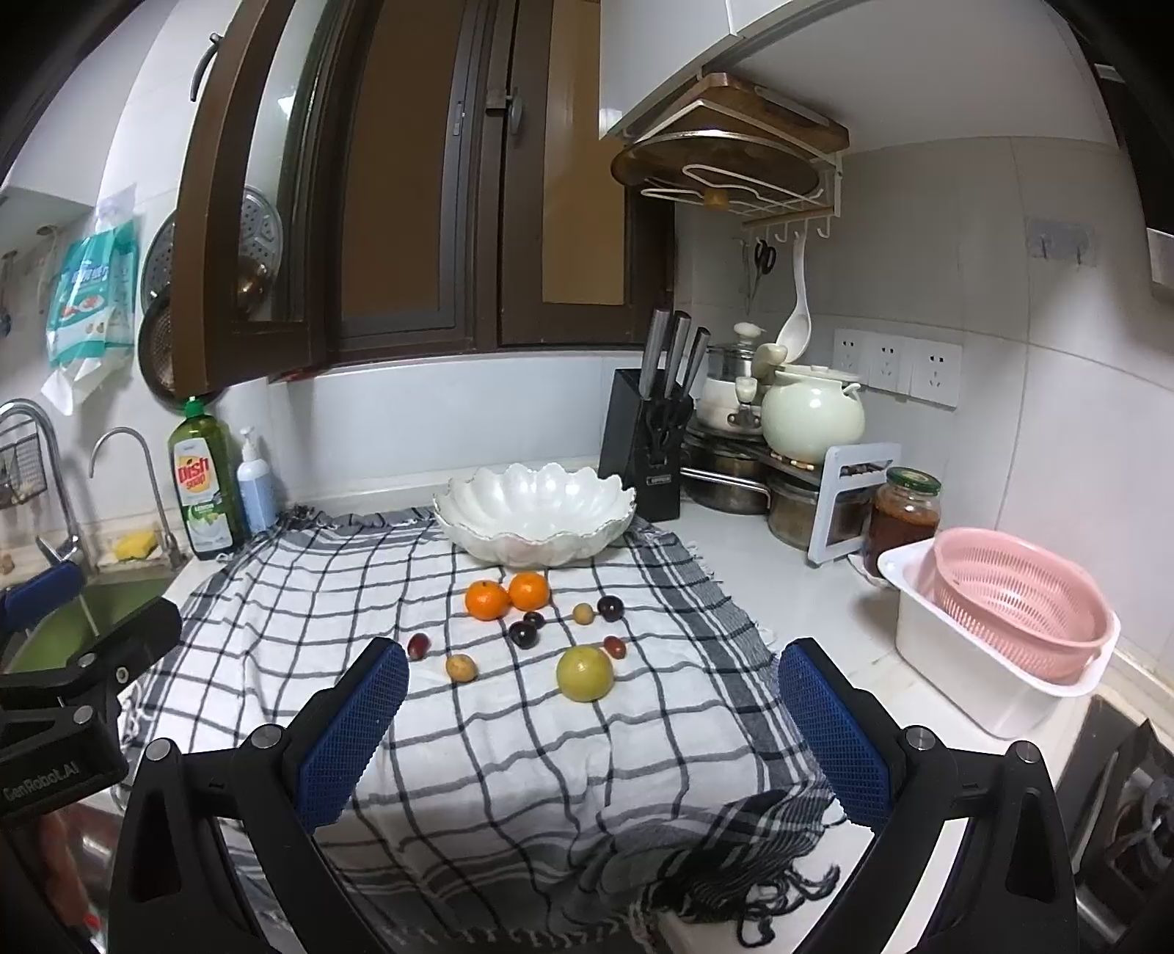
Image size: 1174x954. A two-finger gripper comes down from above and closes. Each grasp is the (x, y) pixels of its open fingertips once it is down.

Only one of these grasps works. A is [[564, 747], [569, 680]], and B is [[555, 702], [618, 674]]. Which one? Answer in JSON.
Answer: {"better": "B", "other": "finger_hits_object"}

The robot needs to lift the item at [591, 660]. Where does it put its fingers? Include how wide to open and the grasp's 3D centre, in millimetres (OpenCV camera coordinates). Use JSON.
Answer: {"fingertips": [[544, 669], [633, 689]], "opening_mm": 83, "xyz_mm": [-5, 152, 375]}

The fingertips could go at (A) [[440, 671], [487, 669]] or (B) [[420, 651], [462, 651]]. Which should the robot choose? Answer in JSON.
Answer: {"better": "A", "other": "misses"}

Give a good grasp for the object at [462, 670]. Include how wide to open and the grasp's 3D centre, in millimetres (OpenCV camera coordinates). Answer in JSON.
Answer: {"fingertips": [[436, 663], [491, 683]], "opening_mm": 62, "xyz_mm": [-119, 153, 381]}

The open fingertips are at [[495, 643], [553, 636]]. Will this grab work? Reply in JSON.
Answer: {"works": true}

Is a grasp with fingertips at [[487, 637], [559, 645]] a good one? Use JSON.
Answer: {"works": true}

